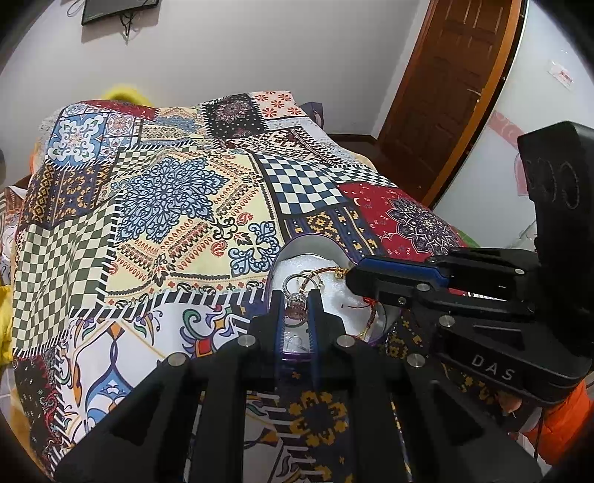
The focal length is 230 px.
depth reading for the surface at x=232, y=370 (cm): 6.2
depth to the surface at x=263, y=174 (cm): 25.6
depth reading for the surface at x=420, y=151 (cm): 150.0
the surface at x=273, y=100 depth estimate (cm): 56.7
